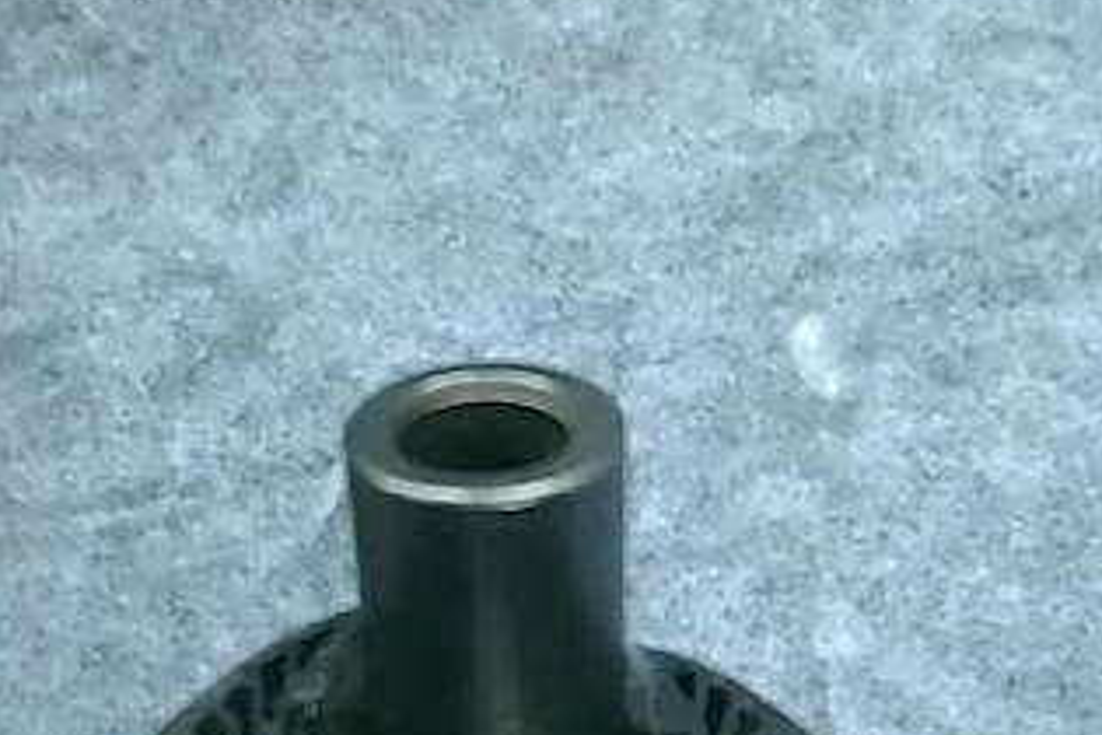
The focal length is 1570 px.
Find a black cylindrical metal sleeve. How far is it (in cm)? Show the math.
Pixel: (463, 621)
Endpoints: (360, 642), (622, 634)
Size in the image = √((622 − 360)² + (642 − 634)²) = 262 px
True size ≈ 1.8 cm
Depth = focal length × true size ÷ size in the image = 1570 × 1.8 ÷ 262 = 10.8 cm
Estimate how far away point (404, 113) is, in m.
0.185
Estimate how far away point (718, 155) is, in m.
0.179
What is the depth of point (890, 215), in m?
0.175
